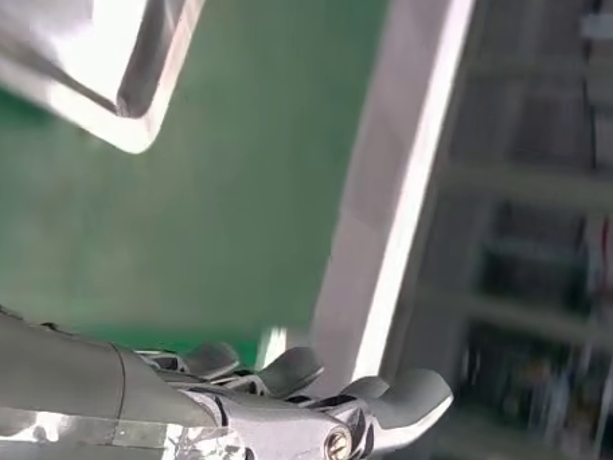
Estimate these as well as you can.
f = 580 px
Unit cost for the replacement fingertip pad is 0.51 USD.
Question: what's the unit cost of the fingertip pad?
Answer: The fingertip pad costs 0.51 USD per unit.

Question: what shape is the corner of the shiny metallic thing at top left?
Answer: Its corner is rounded.

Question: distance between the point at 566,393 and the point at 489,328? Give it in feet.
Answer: 1.3 feet

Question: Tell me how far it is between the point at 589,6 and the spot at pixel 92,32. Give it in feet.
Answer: 9.6 feet

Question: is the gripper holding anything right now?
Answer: No, the fingers don't appear to be holding anything.

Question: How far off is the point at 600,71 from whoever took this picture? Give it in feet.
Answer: 8.3 feet

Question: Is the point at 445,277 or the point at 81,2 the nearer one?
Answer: The point at 81,2

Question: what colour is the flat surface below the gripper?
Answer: The flat surface is green.

